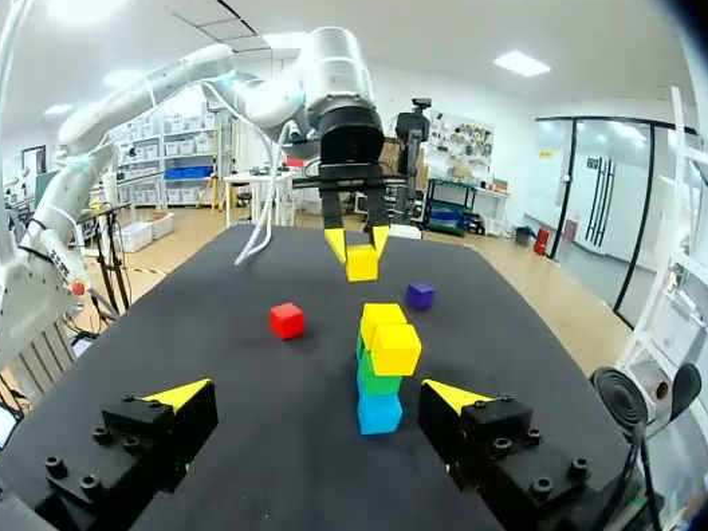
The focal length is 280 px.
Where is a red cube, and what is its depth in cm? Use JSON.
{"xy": [284, 318], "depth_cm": 32.0}
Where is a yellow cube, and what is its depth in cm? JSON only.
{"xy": [394, 351], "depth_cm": 19.5}
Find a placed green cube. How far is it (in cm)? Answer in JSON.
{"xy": [374, 385], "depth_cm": 21.7}
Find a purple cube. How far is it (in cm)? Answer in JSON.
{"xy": [419, 294], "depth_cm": 40.6}
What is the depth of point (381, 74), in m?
3.471
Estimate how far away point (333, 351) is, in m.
0.318
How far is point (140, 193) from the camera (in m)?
3.988
